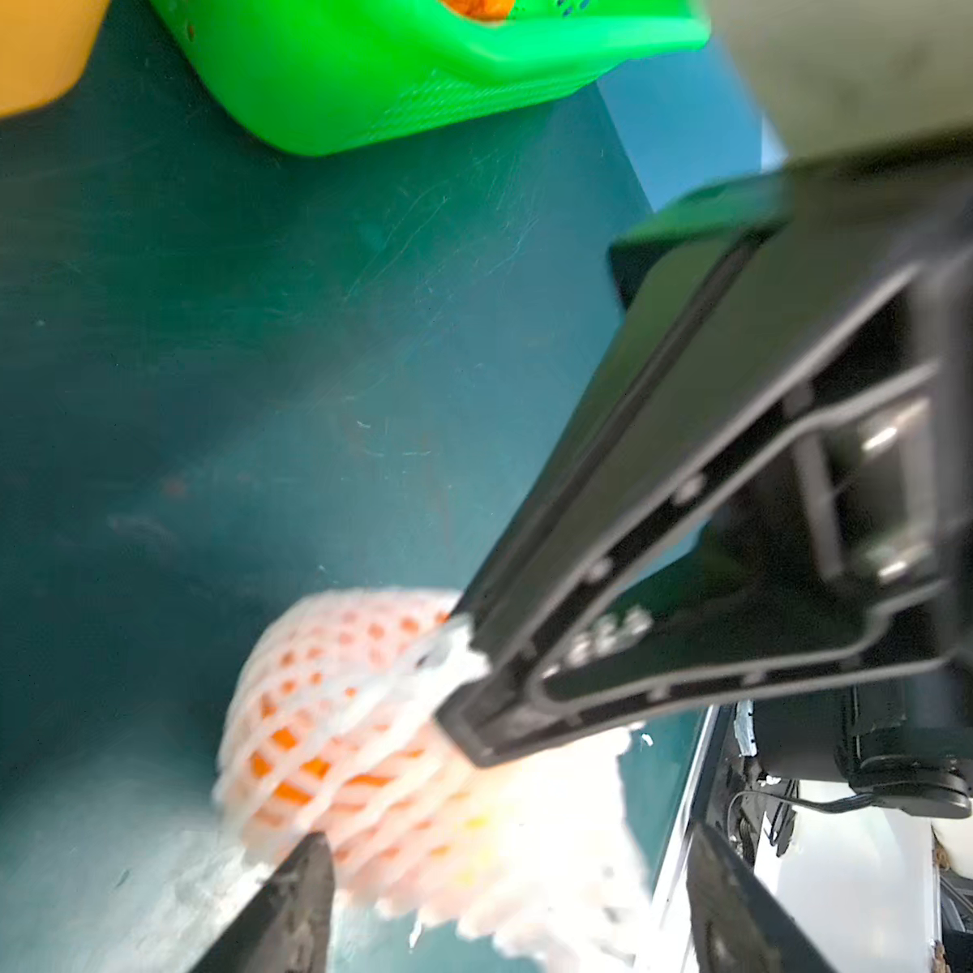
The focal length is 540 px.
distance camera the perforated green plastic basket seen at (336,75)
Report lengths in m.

Estimated at 0.174 m.

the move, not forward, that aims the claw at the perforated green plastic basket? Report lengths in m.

Approximately 0.057 m left and 0.127 m up.

